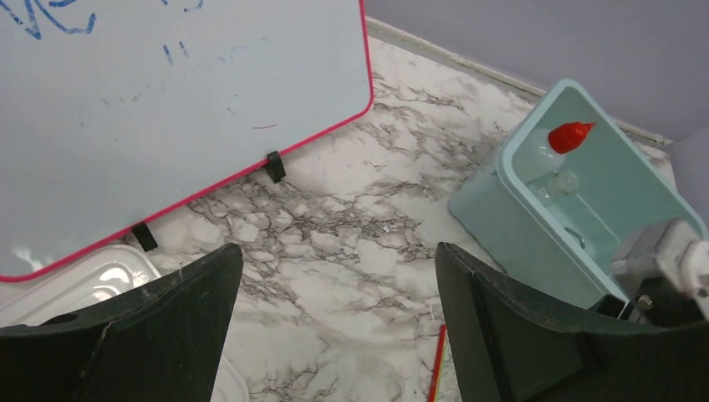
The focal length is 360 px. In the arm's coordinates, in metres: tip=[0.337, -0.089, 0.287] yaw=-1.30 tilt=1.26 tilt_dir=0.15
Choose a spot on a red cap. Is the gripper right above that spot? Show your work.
Red cap: pixel (567, 136)
Where the gripper would land: (259, 308)
Error right in the picture ≈ 0.331 m
Error up in the picture ≈ 0.198 m
Picture right, in the arm's axes = (cos(yaw), sin(yaw)) = (cos(-1.30), sin(-1.30)) = (0.267, -0.964)
Picture up, in the arm's axes = (-sin(yaw), cos(yaw)) = (0.964, 0.267)
Move = error right × picture right + error up × picture up = 0.331 × (0.267, -0.964) + 0.198 × (0.964, 0.267) = (0.279, -0.266) m
Target = tip + move = (0.337, -0.089) + (0.279, -0.266) = (0.616, -0.355) m
Distance to move = √(0.279² + (-0.266)²) = 0.385 m
Lined up (within 0.02 m)? 0.385 ≥ 0.02, so no
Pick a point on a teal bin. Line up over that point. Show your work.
Teal bin: pixel (533, 236)
Where the gripper would land: (259, 308)
Error right in the picture ≈ 0.287 m
Error up in the picture ≈ 0.078 m
Picture right, in the arm's axes = (cos(yaw), sin(yaw)) = (cos(-1.30), sin(-1.30)) = (0.267, -0.964)
Picture up, in the arm's axes = (-sin(yaw), cos(yaw)) = (0.964, 0.267)
Move = error right × picture right + error up × picture up = 0.287 × (0.267, -0.964) + 0.078 × (0.964, 0.267) = (0.152, -0.256) m
Target = tip + move = (0.337, -0.089) + (0.152, -0.256) = (0.489, -0.345) m
Distance to move = √(0.152² + (-0.256)²) = 0.298 m
Already lined up (within 0.02 m)? 0.298 ≥ 0.02, so no
